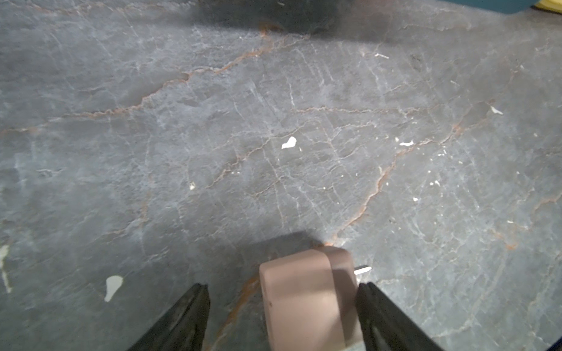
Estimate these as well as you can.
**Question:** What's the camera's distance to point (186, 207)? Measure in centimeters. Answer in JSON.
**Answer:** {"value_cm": 11.2}

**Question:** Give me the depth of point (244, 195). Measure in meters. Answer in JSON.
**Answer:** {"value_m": 0.121}

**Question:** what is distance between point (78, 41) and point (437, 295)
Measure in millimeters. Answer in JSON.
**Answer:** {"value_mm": 270}

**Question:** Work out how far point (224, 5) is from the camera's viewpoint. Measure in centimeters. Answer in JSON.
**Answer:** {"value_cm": 14.3}

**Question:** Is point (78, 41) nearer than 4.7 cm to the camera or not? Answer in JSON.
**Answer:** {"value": false}

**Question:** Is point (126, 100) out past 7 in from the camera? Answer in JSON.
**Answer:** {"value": false}

